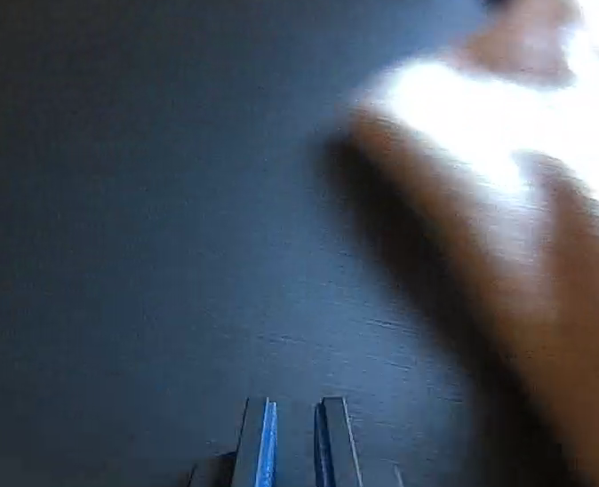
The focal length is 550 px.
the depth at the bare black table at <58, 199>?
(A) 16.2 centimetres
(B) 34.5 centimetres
A
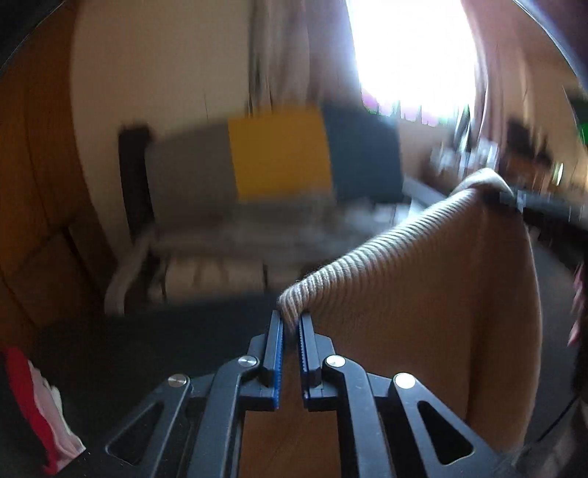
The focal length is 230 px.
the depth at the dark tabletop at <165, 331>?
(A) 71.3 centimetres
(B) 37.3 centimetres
B
